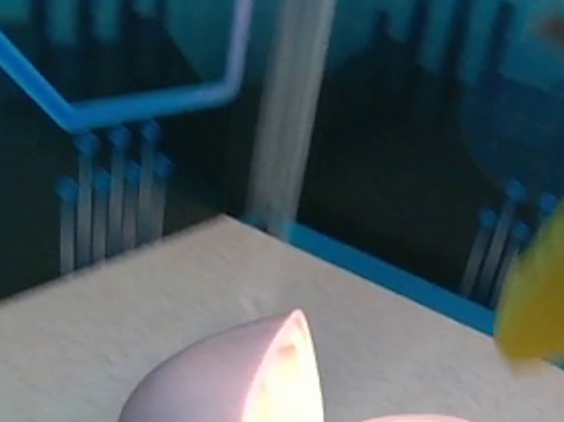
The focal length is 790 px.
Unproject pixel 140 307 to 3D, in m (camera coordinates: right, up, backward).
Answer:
(-0.121, -0.086, -0.713)

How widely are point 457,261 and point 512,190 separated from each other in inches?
4.05

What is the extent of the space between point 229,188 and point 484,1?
33.7 cm

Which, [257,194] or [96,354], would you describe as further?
[257,194]

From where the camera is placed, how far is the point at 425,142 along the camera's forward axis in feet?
2.718

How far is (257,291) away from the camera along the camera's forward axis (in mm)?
770

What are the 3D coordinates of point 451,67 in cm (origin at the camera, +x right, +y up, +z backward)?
(17.1, 14.4, -79.2)

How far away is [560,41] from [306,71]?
0.666 m

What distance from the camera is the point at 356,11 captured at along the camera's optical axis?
83.9 cm

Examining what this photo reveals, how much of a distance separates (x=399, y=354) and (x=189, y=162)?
11.54 inches

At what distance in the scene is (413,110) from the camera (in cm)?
82.8

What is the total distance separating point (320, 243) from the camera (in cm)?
92.8

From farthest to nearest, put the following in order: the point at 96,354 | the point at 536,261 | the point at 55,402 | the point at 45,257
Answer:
the point at 45,257, the point at 96,354, the point at 55,402, the point at 536,261

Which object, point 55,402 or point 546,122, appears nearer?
point 55,402

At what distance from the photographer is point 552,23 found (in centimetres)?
21.8

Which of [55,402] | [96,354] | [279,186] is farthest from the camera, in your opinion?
[279,186]

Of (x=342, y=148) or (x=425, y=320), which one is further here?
(x=342, y=148)

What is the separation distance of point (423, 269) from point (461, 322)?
0.089 m

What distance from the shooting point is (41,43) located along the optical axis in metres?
0.639

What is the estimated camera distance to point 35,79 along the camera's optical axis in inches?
25.47

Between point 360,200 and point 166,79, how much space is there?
0.840 feet

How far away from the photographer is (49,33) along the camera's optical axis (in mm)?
643

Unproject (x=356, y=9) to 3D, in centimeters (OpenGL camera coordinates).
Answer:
(8.0, 20.8, -83.9)
